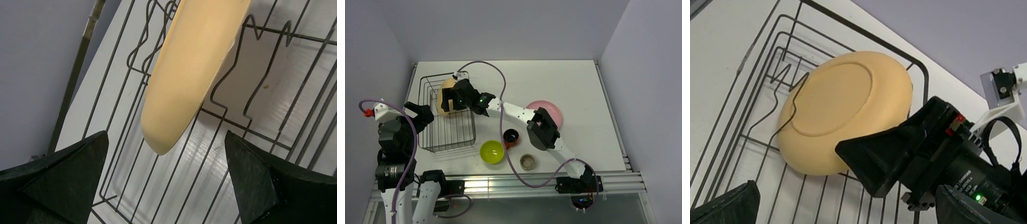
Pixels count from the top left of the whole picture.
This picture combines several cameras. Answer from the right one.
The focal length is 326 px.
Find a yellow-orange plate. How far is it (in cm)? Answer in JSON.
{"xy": [843, 111], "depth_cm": 38.8}
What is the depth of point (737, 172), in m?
0.429
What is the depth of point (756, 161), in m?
0.447
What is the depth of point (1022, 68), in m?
0.277
